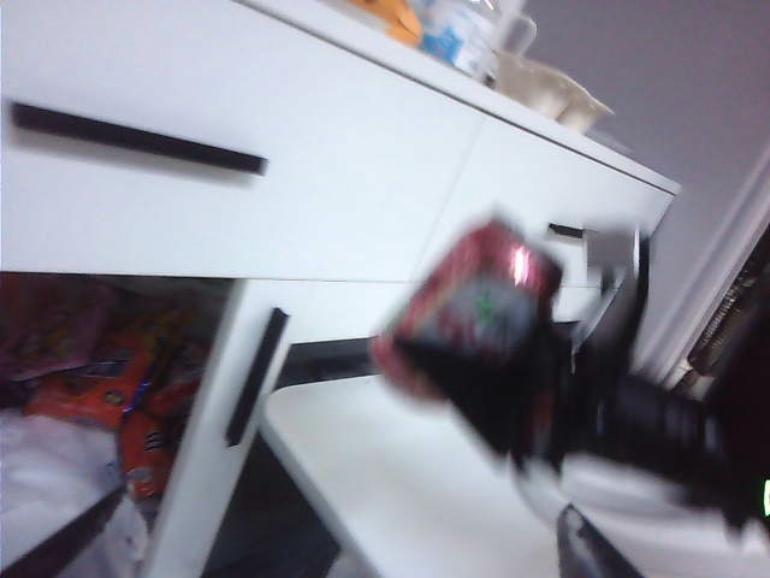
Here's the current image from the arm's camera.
Input: Camera-to-can at pixel (475,302) range? Use a full sentence.
Output: From where the picture was taken, the can at pixel (475,302) is about 271 mm away.
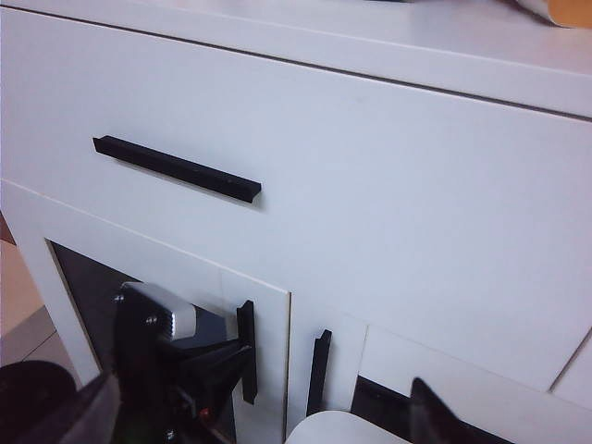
Input: Camera-to-door handle at pixel (248,351) range? Use a full sentence.
Output: From where the picture was taken, the door handle at pixel (248,351) is about 394 mm away.
